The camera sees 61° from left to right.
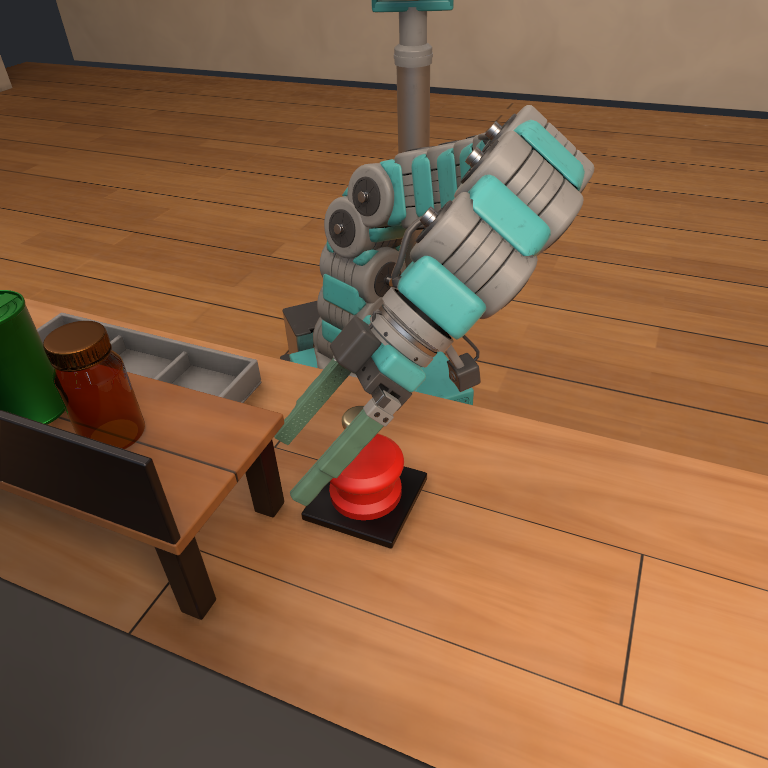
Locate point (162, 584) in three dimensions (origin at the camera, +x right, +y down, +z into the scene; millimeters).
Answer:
(-191, 172, 560)

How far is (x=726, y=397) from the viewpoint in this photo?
187.3 centimetres

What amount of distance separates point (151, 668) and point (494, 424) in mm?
534

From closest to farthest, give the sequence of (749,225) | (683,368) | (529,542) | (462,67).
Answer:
(529,542) < (683,368) < (749,225) < (462,67)

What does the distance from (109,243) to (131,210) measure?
341 mm

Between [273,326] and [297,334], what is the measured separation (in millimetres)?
995

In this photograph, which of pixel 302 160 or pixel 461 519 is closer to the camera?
pixel 461 519

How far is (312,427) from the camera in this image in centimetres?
70.9

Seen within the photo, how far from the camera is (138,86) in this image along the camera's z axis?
15.923 ft

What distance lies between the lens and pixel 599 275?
2439 millimetres

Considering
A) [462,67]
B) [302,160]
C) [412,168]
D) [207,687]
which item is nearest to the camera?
[207,687]

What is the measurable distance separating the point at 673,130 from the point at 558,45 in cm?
97.6

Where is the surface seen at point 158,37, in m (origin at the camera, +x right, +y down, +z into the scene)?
(-1.791, -2.752, 5.169)

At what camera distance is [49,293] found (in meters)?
2.485

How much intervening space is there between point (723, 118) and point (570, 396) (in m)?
2.853

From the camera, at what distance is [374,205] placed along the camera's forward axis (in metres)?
0.937

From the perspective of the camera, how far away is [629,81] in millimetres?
4050

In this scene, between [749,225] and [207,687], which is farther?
[749,225]

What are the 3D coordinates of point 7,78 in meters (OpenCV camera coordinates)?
(-2.835, -2.300, 4.902)

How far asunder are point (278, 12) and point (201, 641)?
5.083 m

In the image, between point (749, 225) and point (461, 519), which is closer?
point (461, 519)

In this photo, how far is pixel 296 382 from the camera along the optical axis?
0.772 metres

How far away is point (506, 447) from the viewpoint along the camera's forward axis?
0.674 metres
